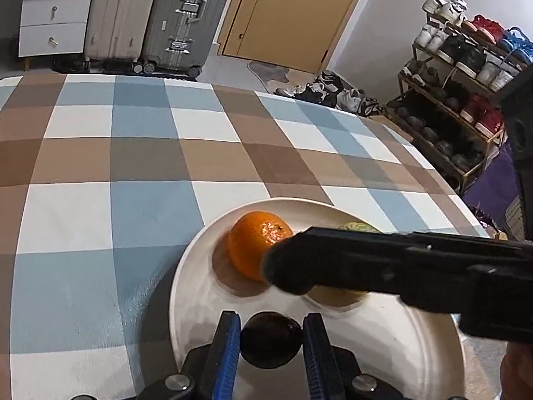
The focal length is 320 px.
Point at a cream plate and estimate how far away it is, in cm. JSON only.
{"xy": [197, 288], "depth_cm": 17.0}
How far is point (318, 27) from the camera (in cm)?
213.2
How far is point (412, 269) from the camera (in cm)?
9.9
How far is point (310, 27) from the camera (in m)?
2.11
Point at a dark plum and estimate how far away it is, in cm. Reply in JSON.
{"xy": [270, 340], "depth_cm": 12.2}
